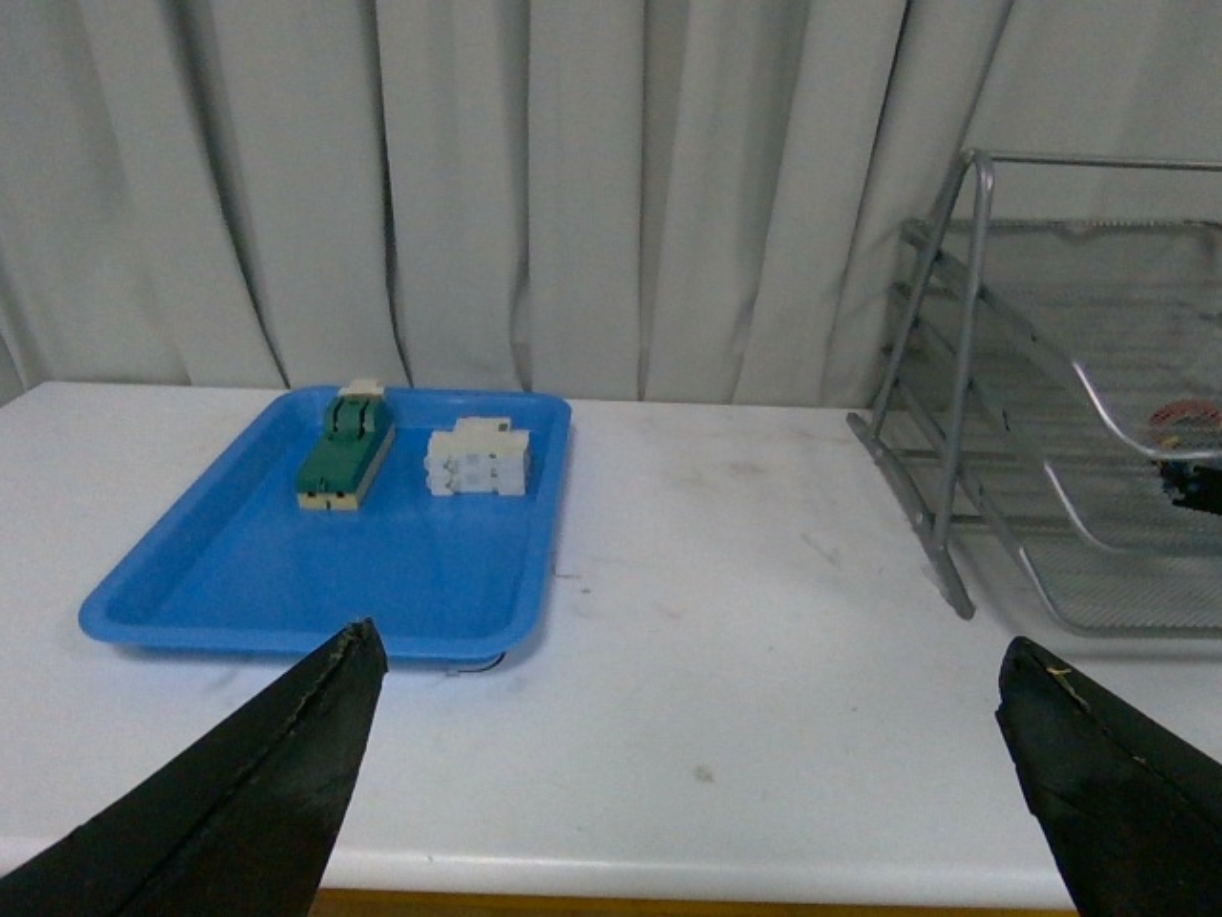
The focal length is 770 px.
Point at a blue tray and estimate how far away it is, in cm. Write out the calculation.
Pixel: (239, 572)
Edge pixels: (169, 511), (552, 533)
Span in the image = √((552 − 169)² + (533 − 511)²) = 384 px
Physical span ≈ 25.5 cm
Distance from the camera = focal length × physical span / span in the image = 770 × 25.5 / 384 = 51.1 cm
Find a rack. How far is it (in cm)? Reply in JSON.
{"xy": [1093, 400], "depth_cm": 37.0}
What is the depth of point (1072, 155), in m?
0.566
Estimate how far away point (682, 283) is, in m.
0.657
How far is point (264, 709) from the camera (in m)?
0.079
